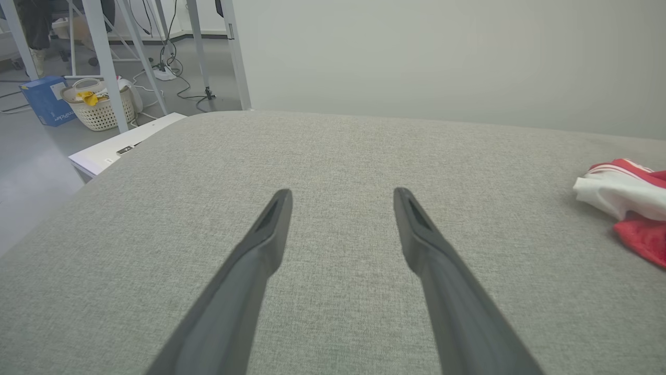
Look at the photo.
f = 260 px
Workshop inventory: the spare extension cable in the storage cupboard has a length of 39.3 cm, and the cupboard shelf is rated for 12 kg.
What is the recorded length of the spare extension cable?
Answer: The recorded length of the spare extension cable is 39.3 cm.
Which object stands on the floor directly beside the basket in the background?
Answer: A blue box stands on the floor next to the basket.
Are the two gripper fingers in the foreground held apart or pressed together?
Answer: Held apart
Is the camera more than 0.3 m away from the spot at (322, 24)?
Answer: Yes
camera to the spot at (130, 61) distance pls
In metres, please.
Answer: 1.747 m
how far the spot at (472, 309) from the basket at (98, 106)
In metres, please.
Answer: 1.307 m
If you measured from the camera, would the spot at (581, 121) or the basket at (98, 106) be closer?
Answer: The spot at (581, 121)
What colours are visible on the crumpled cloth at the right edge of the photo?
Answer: Red and white
